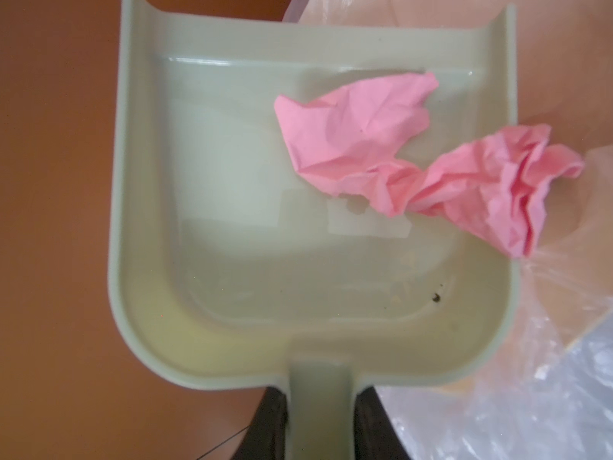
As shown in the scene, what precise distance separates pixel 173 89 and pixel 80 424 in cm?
38.0

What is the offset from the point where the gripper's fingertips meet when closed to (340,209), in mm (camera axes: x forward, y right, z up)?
(18, 10, 58)

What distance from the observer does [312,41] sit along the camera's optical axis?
103 millimetres

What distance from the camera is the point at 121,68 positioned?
3.55 inches

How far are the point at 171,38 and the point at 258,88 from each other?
3.5 centimetres

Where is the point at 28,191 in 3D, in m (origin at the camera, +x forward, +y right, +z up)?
(0.273, -0.278, 0.037)

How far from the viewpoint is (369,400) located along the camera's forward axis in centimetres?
7.5

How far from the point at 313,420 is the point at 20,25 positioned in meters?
0.414

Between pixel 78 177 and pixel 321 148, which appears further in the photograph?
pixel 78 177

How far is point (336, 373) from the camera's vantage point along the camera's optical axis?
3.09 inches

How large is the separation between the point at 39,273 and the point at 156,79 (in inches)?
11.79

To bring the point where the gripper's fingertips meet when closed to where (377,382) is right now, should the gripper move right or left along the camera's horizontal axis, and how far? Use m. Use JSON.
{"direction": "right", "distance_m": 0.020}

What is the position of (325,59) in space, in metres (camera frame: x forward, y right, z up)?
(0.105, 0.008, 0.066)

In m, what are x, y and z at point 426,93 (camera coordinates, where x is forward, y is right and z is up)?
(0.102, 0.049, 0.052)

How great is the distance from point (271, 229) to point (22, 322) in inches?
13.52

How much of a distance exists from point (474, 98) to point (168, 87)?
12.6 cm

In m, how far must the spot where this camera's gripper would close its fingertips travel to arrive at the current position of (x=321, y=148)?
0.081

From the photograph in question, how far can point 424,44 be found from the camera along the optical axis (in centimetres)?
10.3

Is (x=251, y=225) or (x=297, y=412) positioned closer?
(x=297, y=412)

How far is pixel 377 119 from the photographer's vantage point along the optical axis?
10.3cm

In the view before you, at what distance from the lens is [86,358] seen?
305mm

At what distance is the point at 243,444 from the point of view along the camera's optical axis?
63 mm

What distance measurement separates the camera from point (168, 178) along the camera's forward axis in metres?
0.109

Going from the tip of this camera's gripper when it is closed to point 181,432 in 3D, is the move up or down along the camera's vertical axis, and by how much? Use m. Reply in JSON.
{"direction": "down", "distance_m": 0.188}

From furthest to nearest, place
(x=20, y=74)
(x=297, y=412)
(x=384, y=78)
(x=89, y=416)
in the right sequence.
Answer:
(x=89, y=416) > (x=20, y=74) > (x=384, y=78) > (x=297, y=412)

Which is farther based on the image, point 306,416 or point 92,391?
point 92,391

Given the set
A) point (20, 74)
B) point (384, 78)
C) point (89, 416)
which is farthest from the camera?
point (89, 416)
